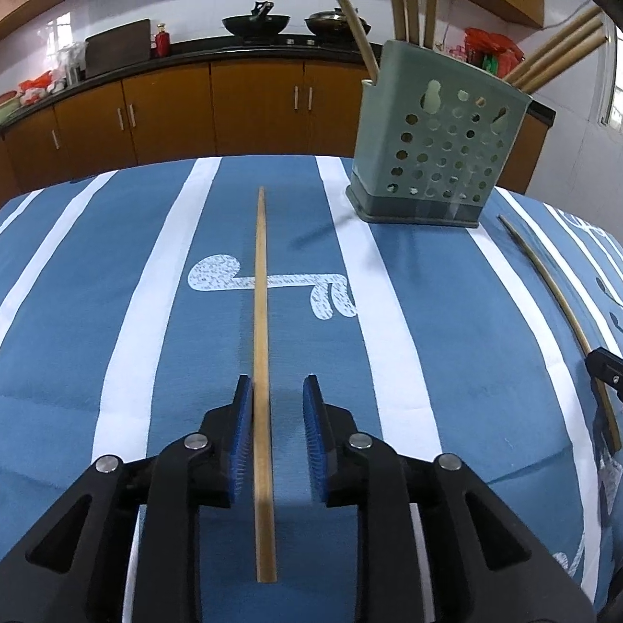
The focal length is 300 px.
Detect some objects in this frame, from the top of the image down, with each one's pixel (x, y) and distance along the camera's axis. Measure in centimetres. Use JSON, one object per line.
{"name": "green plastic utensil holder", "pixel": [437, 133], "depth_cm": 16.0}
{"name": "wooden chopstick", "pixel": [262, 435], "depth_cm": 11.3}

